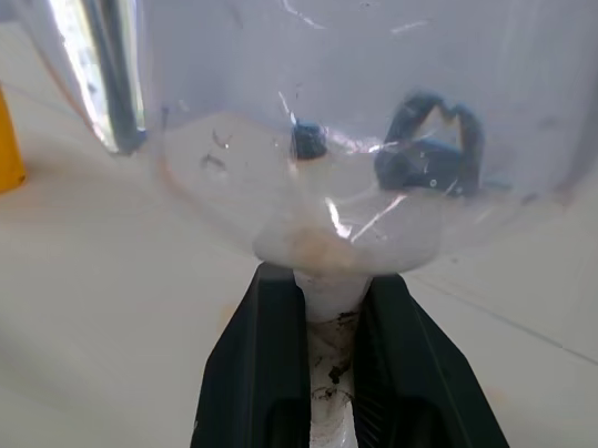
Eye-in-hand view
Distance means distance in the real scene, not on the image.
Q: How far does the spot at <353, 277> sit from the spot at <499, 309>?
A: About 16.2 centimetres.
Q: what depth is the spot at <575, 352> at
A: About 19.2 centimetres.
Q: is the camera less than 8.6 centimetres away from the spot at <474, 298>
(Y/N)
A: N.
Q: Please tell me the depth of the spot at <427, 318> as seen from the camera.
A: About 7.2 centimetres.
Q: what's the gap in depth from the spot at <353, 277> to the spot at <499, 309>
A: About 13.4 centimetres.
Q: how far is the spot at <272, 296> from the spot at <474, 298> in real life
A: About 16.6 centimetres.
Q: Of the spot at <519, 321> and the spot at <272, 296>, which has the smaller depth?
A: The spot at <272, 296>.
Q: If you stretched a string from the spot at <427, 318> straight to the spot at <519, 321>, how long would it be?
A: About 15.7 centimetres.
